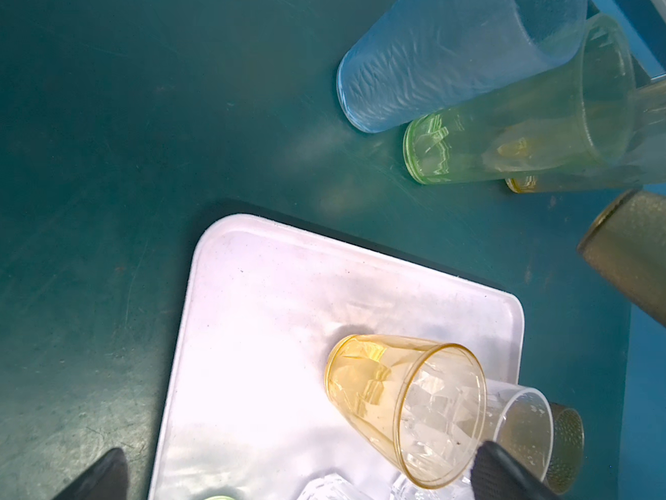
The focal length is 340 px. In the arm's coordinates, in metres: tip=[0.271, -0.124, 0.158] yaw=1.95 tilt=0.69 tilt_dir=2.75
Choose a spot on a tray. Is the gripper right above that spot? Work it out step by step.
Tray: pixel (288, 289)
Spot straight below the gripper: (184, 351)
Offset right in the image ≈ 0.074 m
Offset up in the image ≈ 0.034 m
Image right, in the arm's axes = (cos(yaw), sin(yaw)) = (cos(1.95), sin(1.95)) = (-0.370, 0.929)
Image up, in the arm's axes = (-sin(yaw), cos(yaw)) = (-0.929, -0.370)
Move = offset right * image right + offset up * image up = 0.074 * (-0.370, 0.929) + 0.034 * (-0.929, -0.370) = (-0.059, 0.056) m
Target = tip + move = (0.271, -0.124) + (-0.059, 0.056) = (0.212, -0.068) m
Length of the move = sqrt((-0.059)^2 + 0.056^2) = 0.081 m
Lined up (within 0.02 m)? 0.081 >= 0.02, so no
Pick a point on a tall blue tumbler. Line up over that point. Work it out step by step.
Tall blue tumbler: pixel (484, 24)
Spot straight below the gripper: (184, 351)
Offset right in the image ≈ 0.117 m
Offset up in the image ≈ 0.161 m
Image right, in the arm's axes = (cos(yaw), sin(yaw)) = (cos(1.95), sin(1.95)) = (-0.370, 0.929)
Image up, in the arm's axes = (-sin(yaw), cos(yaw)) = (-0.929, -0.370)
Move = offset right * image right + offset up * image up = 0.117 * (-0.370, 0.929) + 0.161 * (-0.929, -0.370) = (-0.193, 0.049) m
Target = tip + move = (0.271, -0.124) + (-0.193, 0.049) = (0.078, -0.075) m
Length of the move = sqrt((-0.193)^2 + 0.049^2) = 0.199 m
Already lined up (within 0.02 m)? 0.199 >= 0.02, so no
